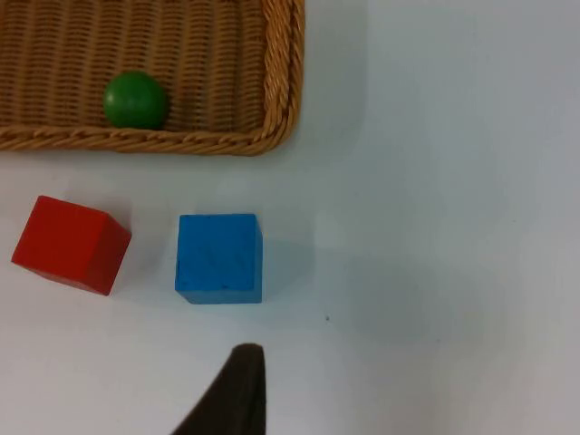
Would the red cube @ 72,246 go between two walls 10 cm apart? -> yes
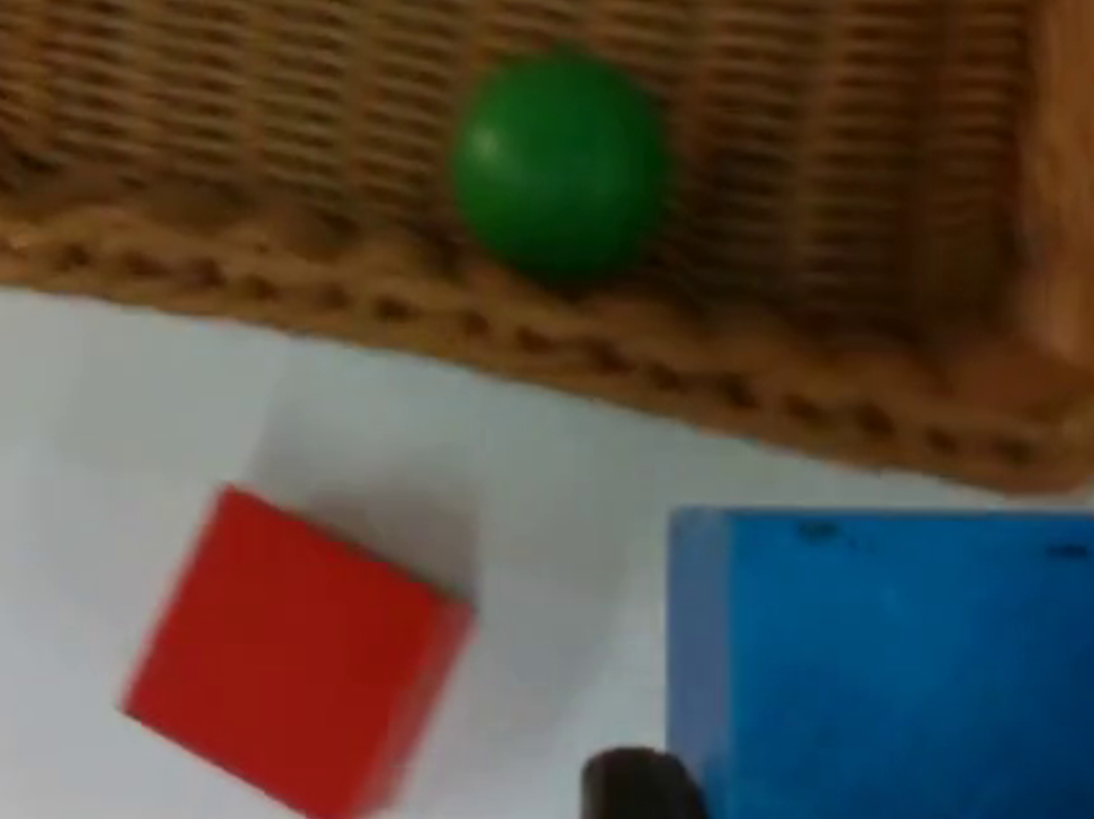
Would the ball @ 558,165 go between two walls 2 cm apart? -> no
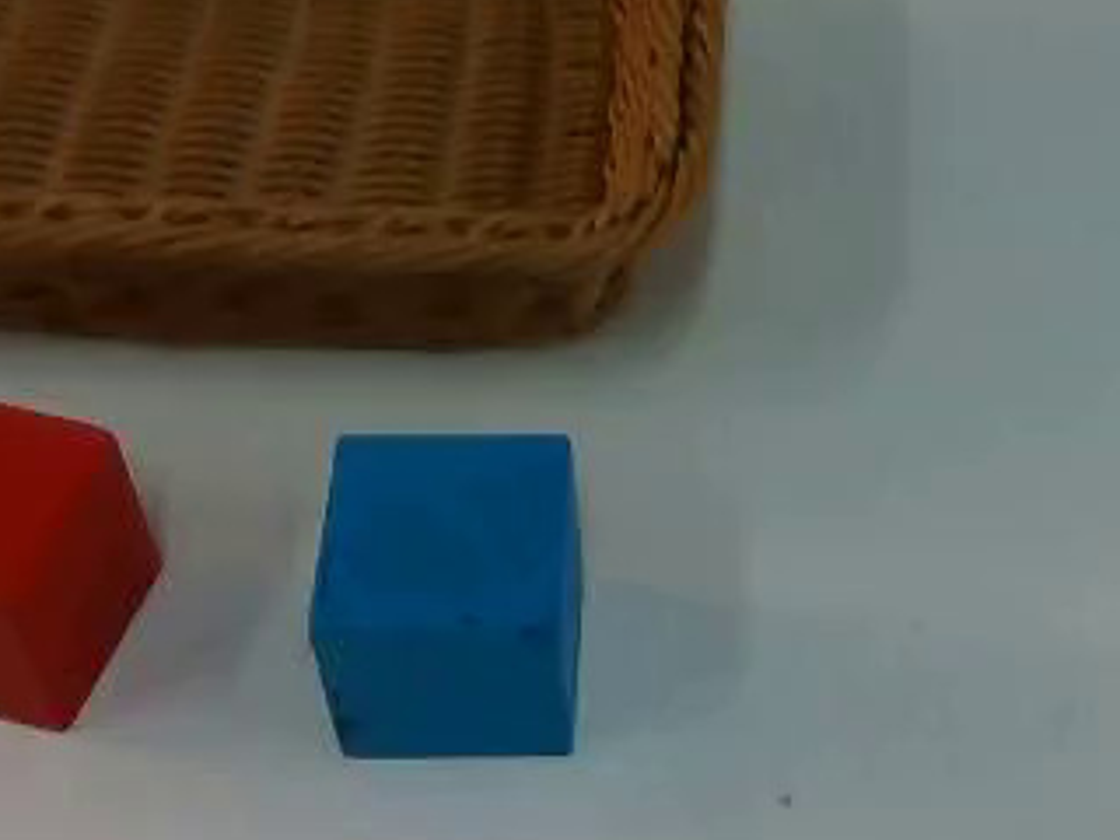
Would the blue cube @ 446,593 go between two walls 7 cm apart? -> yes
